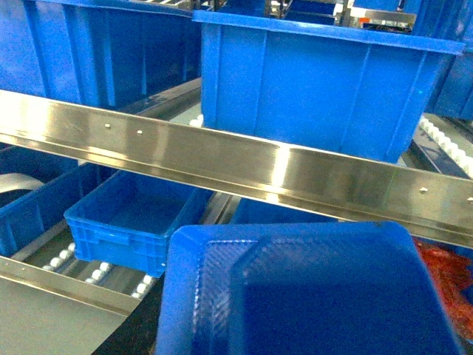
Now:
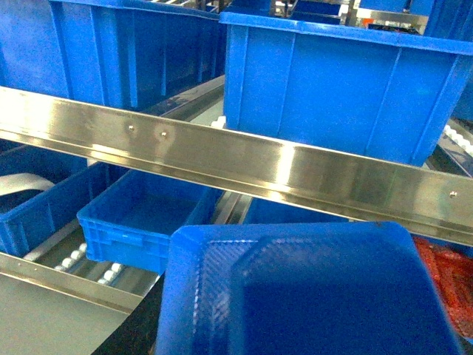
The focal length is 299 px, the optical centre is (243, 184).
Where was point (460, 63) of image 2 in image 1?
[430, 60]
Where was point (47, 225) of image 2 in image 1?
[36, 225]
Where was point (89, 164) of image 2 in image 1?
[78, 165]
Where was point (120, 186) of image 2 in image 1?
[108, 186]
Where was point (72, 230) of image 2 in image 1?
[61, 230]
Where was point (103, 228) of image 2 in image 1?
[90, 227]
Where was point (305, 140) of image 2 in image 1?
[280, 138]
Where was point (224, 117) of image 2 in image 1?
[202, 116]
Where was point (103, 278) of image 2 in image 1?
[91, 277]
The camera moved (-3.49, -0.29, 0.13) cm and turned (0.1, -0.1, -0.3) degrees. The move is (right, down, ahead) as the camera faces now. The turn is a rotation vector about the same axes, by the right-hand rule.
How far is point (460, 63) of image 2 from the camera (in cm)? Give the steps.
Match in image 1: (430, 60)
Lens distortion: small
With the camera's turn undone = (430, 60) rotated by (-0.1, 0.1, 0.3) degrees = (431, 61)
Disparity in x = 431 − 460 = -29 px
Pixels from centre = 431 − 243 = 188 px
Depth = (focal length × move right − pixels from centre × move ahead) / disparity = (299 × (-3.49) − 188 × 0.13) / (-29) = (-1043.51 − 24.44) / (-29) = -1067.95 / (-29) = 36.8 cm
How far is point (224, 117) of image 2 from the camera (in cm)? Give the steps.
Match in image 1: (202, 116)
Lens distortion: small
With the camera's turn undone = (202, 116) rotated by (-0.1, 0.1, 0.3) degrees = (203, 116)
Disparity in x = 203 − 224 = -21 px
Pixels from centre = 203 − 243 = -40 px
Depth = (focal length × move right − pixels from centre × move ahead) / disparity = (299 × (-3.49) − (-40) × 0.13) / (-21) = (-1043.51 − (-5.2)) / (-21) = -1038.31 / (-21) = 49.4 cm
